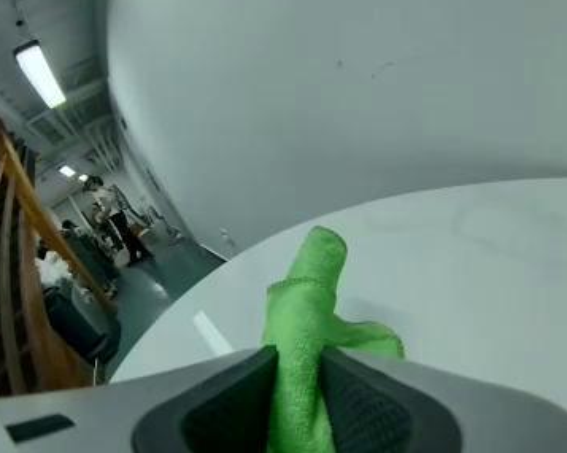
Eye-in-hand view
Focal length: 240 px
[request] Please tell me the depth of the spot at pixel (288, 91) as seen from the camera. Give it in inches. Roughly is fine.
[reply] 19
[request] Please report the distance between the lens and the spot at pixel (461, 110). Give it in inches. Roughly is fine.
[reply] 10
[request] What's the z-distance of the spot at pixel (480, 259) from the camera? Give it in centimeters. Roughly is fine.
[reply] 18
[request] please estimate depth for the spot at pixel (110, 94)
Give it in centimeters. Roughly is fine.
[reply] 260
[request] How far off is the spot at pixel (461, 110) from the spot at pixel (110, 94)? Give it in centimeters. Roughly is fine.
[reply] 383
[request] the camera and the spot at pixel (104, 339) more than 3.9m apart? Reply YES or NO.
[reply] NO.
